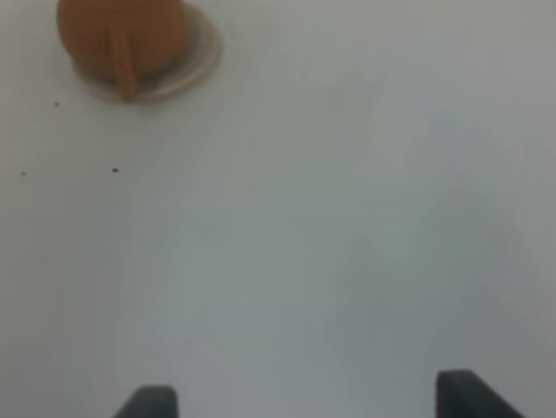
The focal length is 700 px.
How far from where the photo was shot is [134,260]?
424mm

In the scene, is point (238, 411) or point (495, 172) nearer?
point (238, 411)

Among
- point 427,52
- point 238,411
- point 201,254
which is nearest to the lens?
point 238,411

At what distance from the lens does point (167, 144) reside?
1.593 ft

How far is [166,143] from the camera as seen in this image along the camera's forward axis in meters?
0.486

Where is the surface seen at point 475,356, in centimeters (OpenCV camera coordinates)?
(10.2, 7.6, 36.3)

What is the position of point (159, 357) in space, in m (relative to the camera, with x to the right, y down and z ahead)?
(-0.064, 0.081, 0.380)

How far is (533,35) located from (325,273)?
10.00 inches

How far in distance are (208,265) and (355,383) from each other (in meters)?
0.113

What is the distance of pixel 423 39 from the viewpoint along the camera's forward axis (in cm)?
53.1

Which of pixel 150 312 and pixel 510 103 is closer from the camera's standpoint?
pixel 150 312

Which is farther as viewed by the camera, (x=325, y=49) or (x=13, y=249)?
(x=325, y=49)

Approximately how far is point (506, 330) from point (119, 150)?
27.6 cm

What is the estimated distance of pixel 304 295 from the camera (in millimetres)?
396

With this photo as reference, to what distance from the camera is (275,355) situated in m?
0.374

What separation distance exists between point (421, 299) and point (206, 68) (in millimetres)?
245

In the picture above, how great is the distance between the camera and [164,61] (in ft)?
1.652

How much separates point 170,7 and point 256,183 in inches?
5.44

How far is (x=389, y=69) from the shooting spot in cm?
51.4

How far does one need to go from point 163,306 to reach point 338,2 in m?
0.298

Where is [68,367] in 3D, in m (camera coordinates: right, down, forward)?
(-0.114, 0.086, 0.381)

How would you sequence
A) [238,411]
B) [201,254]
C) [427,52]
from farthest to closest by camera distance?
[427,52] → [201,254] → [238,411]

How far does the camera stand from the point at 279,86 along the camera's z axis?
1.683 ft
